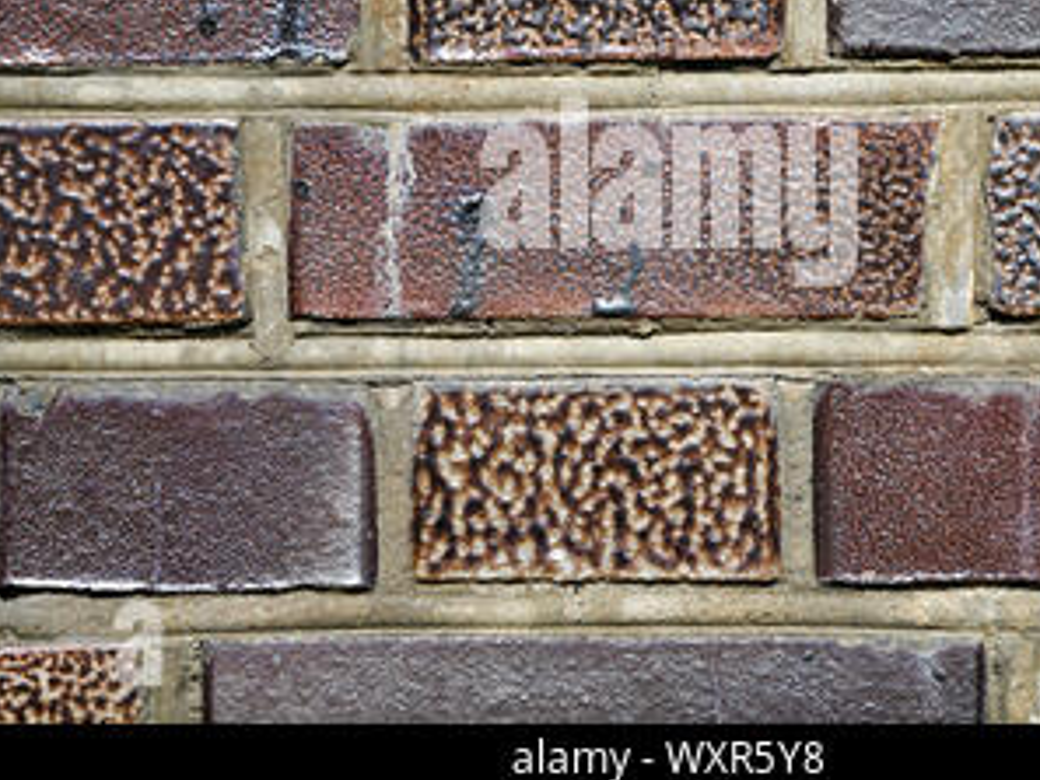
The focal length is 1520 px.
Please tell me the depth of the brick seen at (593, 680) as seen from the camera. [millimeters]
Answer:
The depth is 475 mm.
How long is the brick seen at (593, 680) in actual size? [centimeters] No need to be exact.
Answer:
That's around 24 cm.
